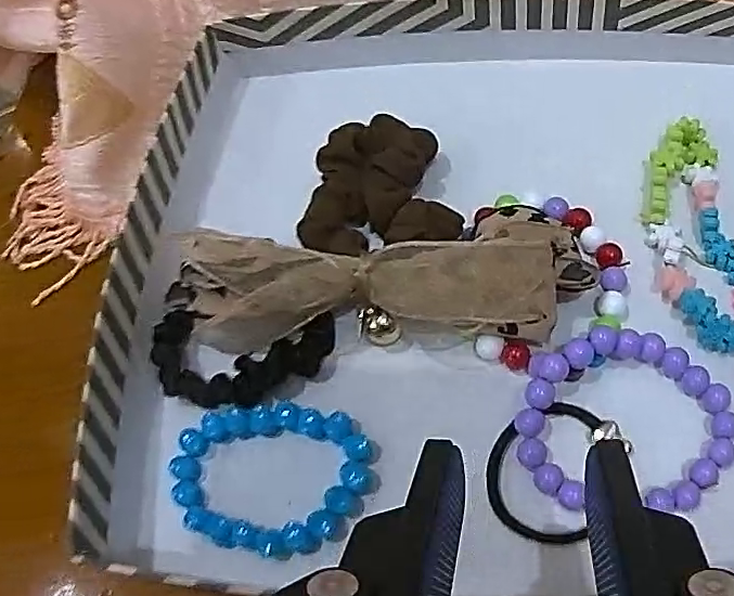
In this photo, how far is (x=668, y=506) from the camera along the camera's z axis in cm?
17.9

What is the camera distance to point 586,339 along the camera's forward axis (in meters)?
0.201

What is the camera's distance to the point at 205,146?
0.280 meters

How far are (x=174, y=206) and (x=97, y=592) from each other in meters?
0.149

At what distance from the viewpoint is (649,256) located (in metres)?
0.223

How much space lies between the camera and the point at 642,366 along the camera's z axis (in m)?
0.205

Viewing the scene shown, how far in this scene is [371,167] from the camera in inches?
9.61

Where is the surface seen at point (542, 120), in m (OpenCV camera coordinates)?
(0.070, -0.073, 0.260)

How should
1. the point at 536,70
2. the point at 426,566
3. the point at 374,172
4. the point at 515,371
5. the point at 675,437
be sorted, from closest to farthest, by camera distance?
the point at 426,566, the point at 675,437, the point at 515,371, the point at 374,172, the point at 536,70

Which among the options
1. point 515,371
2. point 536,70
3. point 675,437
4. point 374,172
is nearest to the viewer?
point 675,437

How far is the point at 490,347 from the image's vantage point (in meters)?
0.214

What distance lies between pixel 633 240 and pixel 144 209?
18.3 centimetres

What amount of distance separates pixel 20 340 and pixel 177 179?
10.7 cm

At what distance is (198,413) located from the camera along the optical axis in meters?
0.232

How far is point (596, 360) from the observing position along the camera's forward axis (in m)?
0.206

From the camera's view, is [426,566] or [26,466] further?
[26,466]

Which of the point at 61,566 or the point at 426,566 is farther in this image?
the point at 61,566

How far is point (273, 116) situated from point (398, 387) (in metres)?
0.142

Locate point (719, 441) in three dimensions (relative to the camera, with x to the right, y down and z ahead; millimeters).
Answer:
(107, 46, 182)

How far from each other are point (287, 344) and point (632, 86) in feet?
0.587

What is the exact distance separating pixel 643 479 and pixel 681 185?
0.116m

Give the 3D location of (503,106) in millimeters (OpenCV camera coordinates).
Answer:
(55, -81, 267)

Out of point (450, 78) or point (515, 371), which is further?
point (450, 78)
